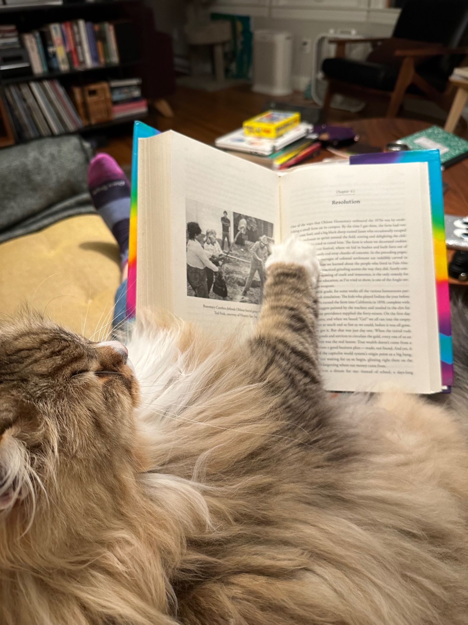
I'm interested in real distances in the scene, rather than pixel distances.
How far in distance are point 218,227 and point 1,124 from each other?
299 centimetres

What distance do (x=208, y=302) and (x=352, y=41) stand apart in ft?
11.5

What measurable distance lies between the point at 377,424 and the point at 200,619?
1.54 ft

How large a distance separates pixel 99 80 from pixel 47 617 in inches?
151

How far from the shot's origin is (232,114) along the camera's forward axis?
3893 mm

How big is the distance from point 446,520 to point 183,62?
5.86 meters

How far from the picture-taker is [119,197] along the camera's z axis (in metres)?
1.58

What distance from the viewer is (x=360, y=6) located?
3711mm

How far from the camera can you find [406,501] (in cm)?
64

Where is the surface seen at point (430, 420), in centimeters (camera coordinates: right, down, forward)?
(39, 21, 80)

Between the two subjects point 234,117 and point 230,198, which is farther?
point 234,117

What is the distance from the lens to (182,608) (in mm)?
501

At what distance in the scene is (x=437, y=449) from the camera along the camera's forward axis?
76 centimetres

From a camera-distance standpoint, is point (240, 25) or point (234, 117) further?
point (240, 25)

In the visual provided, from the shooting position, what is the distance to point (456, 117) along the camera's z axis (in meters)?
2.77

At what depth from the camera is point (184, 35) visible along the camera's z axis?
5078 millimetres

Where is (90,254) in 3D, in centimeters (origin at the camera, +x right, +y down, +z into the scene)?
(-53, -22, 149)

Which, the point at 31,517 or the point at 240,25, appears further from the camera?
the point at 240,25

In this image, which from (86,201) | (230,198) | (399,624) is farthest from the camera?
(86,201)

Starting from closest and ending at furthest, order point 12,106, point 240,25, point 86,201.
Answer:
point 86,201 < point 12,106 < point 240,25

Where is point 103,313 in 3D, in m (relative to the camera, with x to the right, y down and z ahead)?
(-0.37, 0.00, 1.12)

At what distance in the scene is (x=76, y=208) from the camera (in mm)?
1739

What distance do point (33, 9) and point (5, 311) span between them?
2769mm
